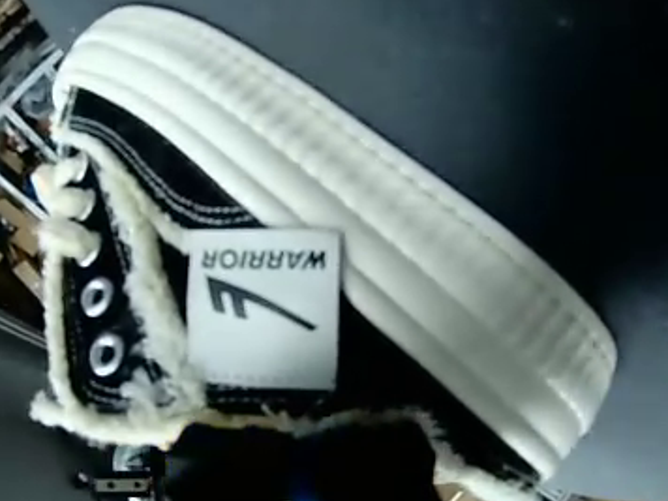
**From the camera, how far is the labelled tongue located at (x=261, y=304), in m? Return JSON.**
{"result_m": 0.084}

**From the camera, how far is pixel (x=81, y=242), in m? Return JSON.**
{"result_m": 0.103}

**From the camera, how far is pixel (x=10, y=496), in m? Return JSON.**
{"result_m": 1.900}

**From the camera, how far is pixel (x=53, y=471), in m? Return JSON.**
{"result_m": 2.627}

**From the camera, how far is pixel (x=438, y=348), in m? Return JSON.**
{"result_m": 0.079}

**From the camera, how far is pixel (x=186, y=55), in m? Return JSON.**
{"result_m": 0.096}

**Range to pixel (x=318, y=145), in m? Return JSON.**
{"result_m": 0.089}

**Estimate how far pixel (x=81, y=242) lies from the labelled tongue located at (x=261, y=304) in the physical scene. Report lengths in m. Return JSON.**
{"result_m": 0.065}

